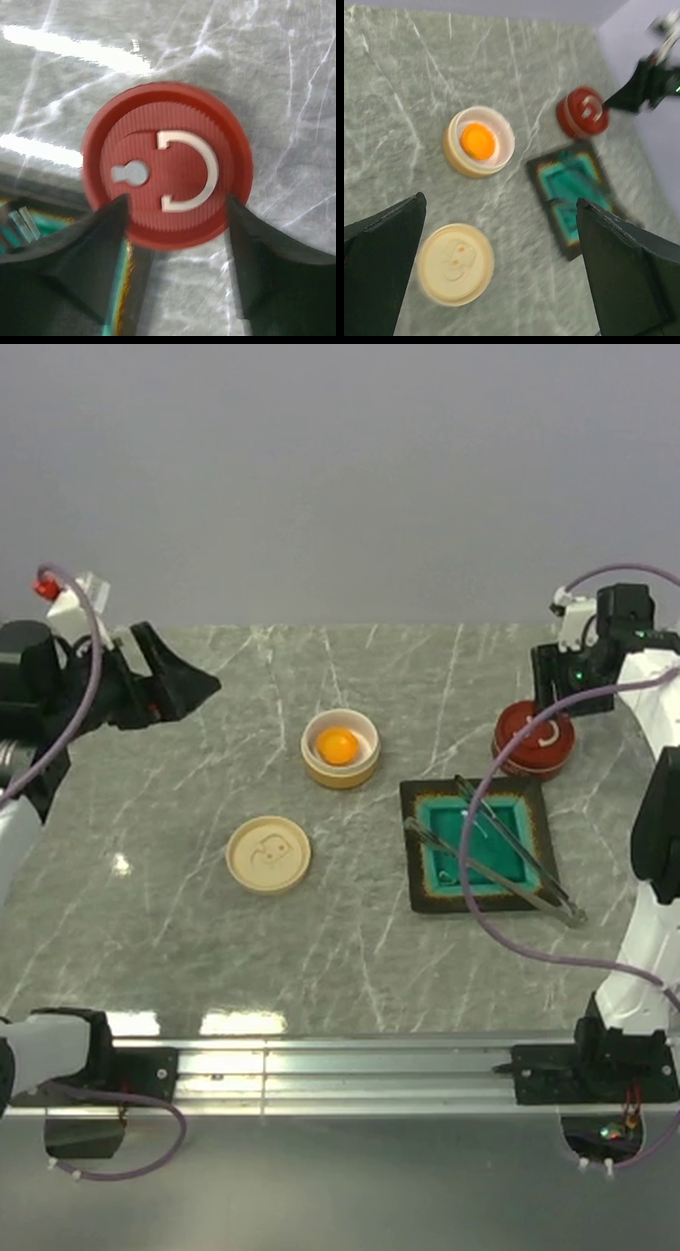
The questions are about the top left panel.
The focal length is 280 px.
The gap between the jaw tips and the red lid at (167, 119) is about 0.055 meters.
